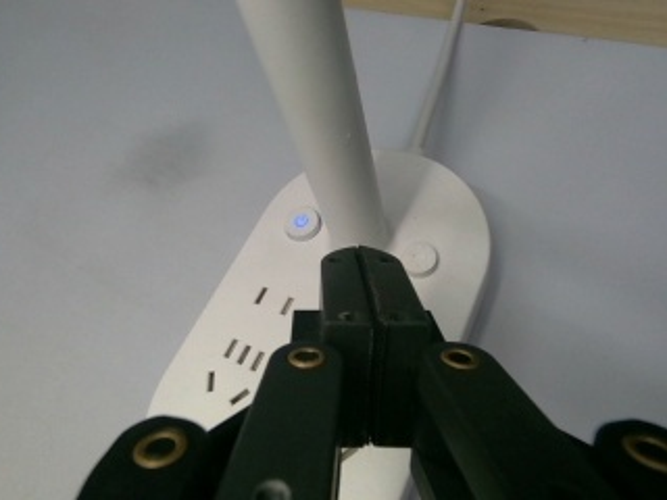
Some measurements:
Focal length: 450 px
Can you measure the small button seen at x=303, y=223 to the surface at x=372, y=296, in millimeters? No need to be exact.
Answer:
Approximately 111mm.
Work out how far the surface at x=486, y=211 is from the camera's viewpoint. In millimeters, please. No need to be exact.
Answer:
The surface at x=486, y=211 sits about 216mm away.
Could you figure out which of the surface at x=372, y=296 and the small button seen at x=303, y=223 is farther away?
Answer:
That's the small button seen at x=303, y=223.
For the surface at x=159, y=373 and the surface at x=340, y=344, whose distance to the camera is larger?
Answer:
I think the surface at x=159, y=373.
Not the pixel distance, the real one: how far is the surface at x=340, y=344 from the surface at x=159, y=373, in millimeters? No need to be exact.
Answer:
approx 159mm
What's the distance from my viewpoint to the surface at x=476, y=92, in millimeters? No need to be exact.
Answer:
It's 252mm away.
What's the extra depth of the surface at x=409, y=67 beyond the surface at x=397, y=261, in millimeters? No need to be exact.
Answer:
by 166mm
